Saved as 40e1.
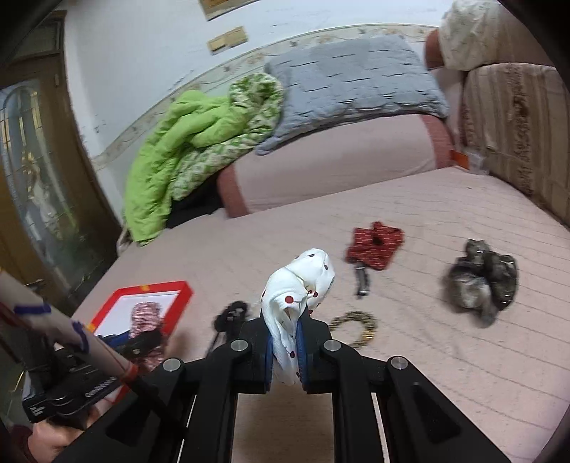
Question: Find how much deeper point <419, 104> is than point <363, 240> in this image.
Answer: Roughly 16.0 centimeters.

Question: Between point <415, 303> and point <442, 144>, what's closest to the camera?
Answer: Point <415, 303>.

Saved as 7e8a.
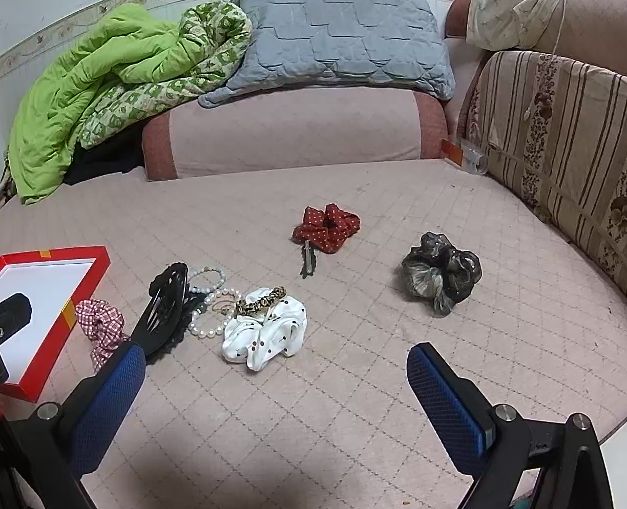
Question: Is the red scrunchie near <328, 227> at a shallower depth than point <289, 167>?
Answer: Yes.

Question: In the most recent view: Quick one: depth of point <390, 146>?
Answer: Roughly 75.0 centimeters.

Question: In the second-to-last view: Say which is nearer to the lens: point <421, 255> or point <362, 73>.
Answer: Point <421, 255>.

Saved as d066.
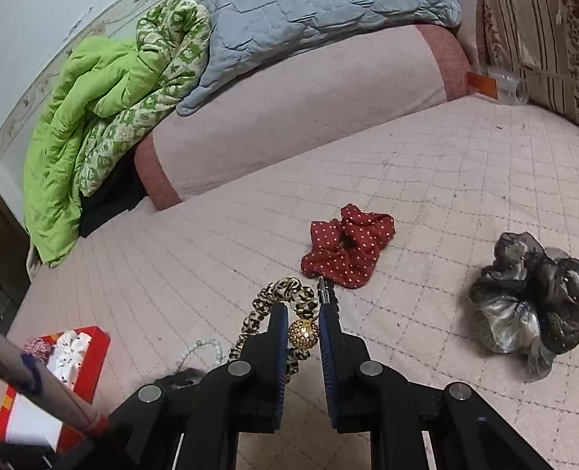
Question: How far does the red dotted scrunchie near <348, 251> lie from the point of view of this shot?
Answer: Roughly 26.8 centimeters.

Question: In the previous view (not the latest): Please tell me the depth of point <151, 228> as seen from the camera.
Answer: Roughly 49.7 centimeters.

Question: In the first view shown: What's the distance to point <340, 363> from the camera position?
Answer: Roughly 6.4 centimeters.

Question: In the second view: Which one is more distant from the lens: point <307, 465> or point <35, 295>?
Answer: Point <35, 295>.

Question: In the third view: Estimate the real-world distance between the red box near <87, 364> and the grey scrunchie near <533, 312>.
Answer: Roughly 44.7 centimeters.

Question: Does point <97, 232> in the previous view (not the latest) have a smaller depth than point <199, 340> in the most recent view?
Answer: No.

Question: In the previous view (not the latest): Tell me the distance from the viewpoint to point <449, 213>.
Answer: Roughly 52.3 centimeters.

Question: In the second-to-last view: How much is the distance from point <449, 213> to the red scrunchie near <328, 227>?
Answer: Roughly 23.6 centimeters.

